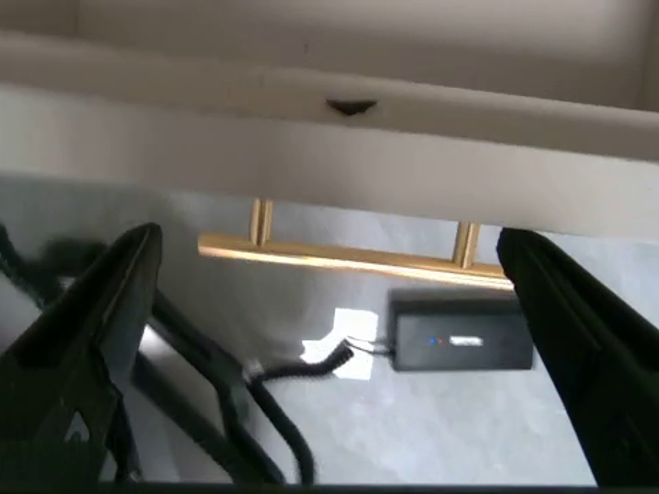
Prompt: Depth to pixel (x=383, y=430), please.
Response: 74.2 centimeters or so.

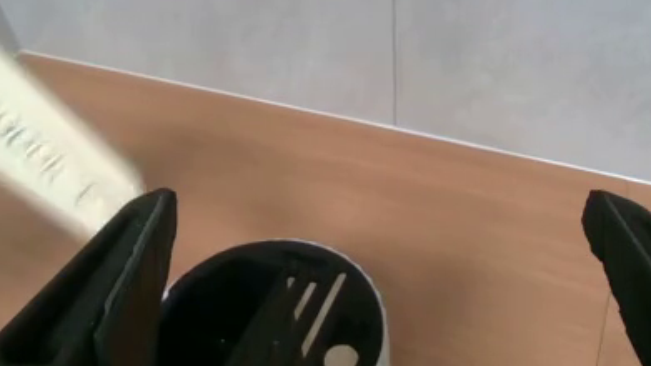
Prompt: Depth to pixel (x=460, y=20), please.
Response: 61.7 centimeters or so.

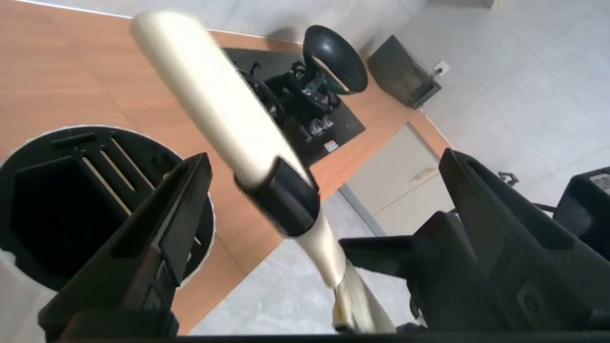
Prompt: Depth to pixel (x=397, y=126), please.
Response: 137.4 centimeters or so.

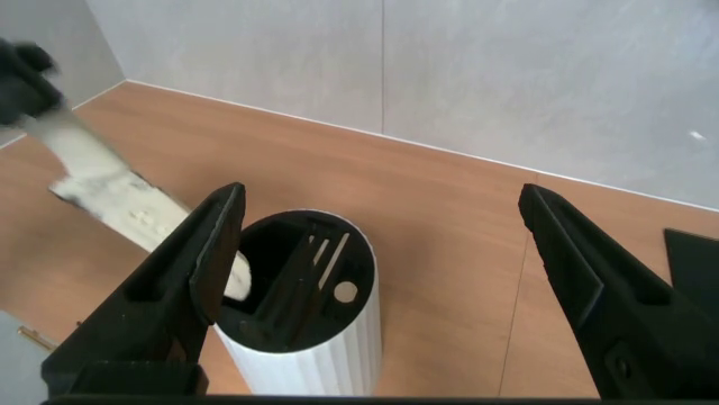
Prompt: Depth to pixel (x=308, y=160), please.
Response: 75.2 centimeters or so.

